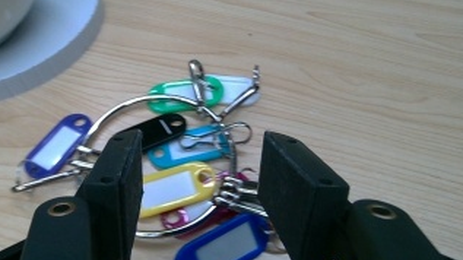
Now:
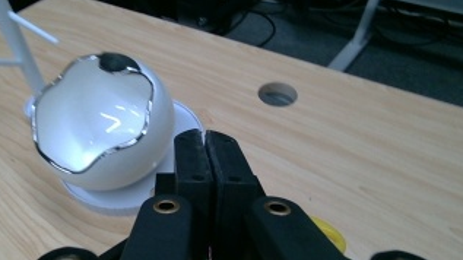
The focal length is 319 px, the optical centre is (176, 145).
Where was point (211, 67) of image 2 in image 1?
out of view
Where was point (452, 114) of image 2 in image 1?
out of view
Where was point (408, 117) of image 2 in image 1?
out of view
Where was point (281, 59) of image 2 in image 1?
out of view
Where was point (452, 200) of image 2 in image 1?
[411, 8]
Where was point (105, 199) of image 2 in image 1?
out of view
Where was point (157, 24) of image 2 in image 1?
out of view
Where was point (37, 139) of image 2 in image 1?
out of view
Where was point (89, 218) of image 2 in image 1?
out of view
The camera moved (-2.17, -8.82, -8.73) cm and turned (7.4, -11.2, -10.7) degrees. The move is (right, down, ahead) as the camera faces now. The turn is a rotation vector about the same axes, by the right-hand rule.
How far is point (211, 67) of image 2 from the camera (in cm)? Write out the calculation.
Match in image 1: out of view, so can't triangulate
Depth ≈ 46.4 cm
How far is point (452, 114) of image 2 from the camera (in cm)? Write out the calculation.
Match in image 1: out of view, so can't triangulate
Depth ≈ 36.5 cm
